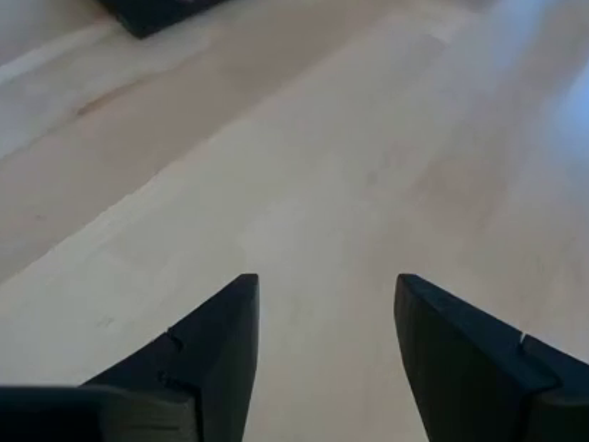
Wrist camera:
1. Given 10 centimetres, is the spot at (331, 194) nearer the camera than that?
no
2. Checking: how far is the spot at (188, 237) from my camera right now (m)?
0.205
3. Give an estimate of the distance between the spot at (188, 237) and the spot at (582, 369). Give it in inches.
6.5
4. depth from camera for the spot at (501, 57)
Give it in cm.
36.1
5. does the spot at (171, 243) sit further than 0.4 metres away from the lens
no
